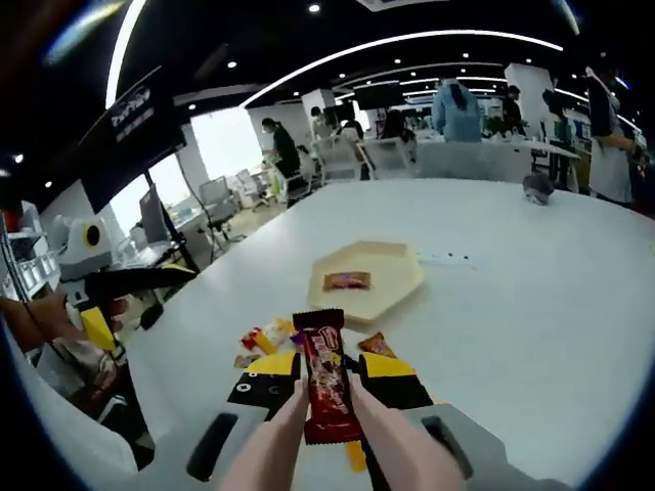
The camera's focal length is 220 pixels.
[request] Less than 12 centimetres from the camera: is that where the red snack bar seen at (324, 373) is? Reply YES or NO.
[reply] YES.
